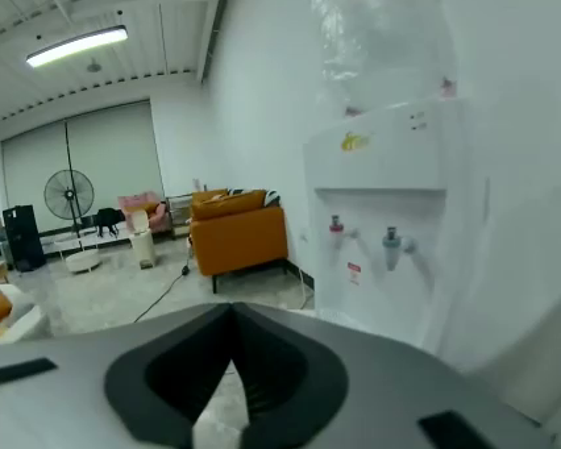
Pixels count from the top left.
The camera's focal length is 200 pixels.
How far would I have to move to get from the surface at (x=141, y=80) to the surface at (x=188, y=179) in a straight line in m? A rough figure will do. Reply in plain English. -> Close to 2.1 meters.
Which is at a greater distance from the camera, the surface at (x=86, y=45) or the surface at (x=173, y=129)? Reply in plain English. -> Farther: the surface at (x=173, y=129)
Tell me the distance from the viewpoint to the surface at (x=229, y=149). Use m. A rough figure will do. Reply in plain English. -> About 2.4 meters.
